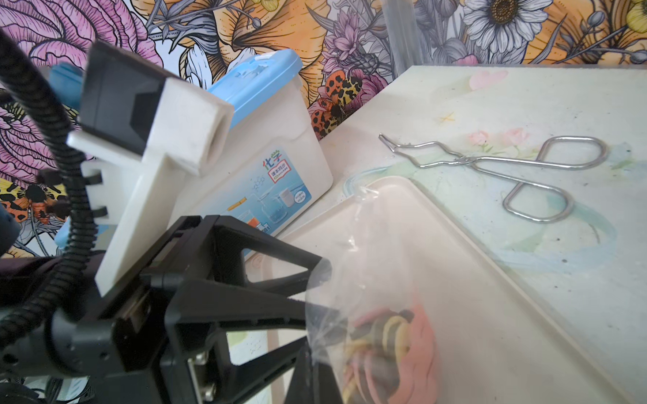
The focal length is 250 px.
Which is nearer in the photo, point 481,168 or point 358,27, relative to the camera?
point 481,168

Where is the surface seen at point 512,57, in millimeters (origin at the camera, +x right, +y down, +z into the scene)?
(296, -210, 414)

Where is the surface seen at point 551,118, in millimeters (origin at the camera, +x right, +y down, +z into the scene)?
(256, -87, 294)

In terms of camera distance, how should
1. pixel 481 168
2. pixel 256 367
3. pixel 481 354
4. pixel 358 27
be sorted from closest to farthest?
pixel 256 367 → pixel 481 354 → pixel 481 168 → pixel 358 27

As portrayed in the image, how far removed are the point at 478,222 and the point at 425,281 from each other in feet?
0.254

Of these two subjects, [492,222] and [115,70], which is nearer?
[115,70]

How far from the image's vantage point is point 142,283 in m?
0.109

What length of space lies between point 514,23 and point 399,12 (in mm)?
228

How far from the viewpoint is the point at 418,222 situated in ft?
0.895

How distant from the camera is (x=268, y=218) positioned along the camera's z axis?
344mm

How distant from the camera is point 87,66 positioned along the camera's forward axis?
8.9 cm

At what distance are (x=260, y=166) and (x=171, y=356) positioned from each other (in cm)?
23.7

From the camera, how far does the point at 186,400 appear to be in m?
0.104

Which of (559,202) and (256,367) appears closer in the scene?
(256,367)

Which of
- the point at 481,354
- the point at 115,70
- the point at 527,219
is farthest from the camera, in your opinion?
the point at 527,219

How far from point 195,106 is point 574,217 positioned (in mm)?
288

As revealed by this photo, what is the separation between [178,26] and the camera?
40.9 centimetres

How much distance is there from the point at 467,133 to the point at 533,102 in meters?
0.078

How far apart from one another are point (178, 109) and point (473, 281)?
0.236 meters

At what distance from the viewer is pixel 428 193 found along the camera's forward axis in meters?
0.298

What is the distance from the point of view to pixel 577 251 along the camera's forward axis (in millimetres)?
196

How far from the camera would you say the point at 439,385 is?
0.568 ft

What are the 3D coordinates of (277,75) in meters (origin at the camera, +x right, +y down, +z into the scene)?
(-0.052, -0.131, 0.279)
